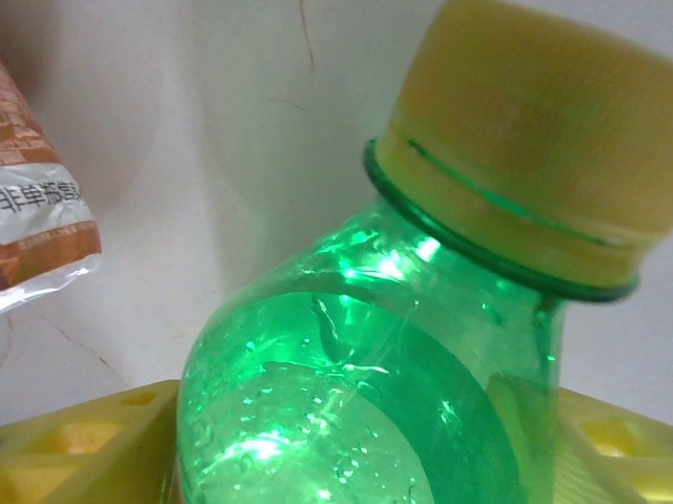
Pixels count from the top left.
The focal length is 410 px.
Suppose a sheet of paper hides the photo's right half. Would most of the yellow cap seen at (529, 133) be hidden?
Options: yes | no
yes
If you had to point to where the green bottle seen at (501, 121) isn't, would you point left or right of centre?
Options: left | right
left
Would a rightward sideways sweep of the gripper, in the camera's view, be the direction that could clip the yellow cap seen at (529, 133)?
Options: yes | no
yes
